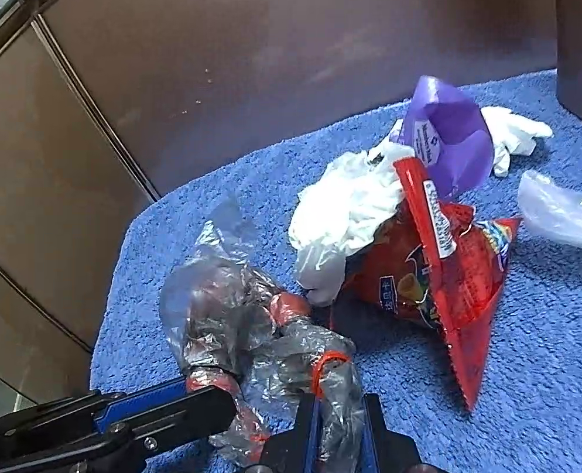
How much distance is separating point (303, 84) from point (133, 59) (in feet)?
0.534

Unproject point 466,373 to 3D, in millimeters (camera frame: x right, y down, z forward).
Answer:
(59, 44, 103)

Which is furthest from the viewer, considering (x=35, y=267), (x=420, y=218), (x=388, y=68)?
(x=35, y=267)

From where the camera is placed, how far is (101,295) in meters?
0.435

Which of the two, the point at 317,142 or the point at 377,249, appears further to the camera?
the point at 317,142

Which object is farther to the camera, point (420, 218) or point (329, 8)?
point (329, 8)

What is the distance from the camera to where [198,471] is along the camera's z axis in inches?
5.16

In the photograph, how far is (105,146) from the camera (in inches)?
12.94

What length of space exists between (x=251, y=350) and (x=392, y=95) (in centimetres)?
29.6

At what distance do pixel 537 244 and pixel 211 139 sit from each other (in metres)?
0.297

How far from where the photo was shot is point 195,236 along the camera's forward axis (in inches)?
10.86

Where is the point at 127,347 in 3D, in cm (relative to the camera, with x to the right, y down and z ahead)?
(-11.1, 6.8, 21.5)

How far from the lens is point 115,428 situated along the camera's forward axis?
104 mm

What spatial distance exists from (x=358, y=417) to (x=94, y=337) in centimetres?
49.9

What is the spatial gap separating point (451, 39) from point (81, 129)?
37.4cm

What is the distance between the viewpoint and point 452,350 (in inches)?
3.90

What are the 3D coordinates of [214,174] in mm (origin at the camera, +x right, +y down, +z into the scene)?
(-76, -63, 350)

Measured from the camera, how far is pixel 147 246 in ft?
0.983

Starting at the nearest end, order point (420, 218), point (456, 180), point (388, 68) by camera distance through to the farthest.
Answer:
point (420, 218) < point (456, 180) < point (388, 68)

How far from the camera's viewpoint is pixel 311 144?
317 mm

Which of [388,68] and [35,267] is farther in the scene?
[35,267]

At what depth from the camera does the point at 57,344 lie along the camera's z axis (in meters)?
0.458

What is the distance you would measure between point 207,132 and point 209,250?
229 millimetres
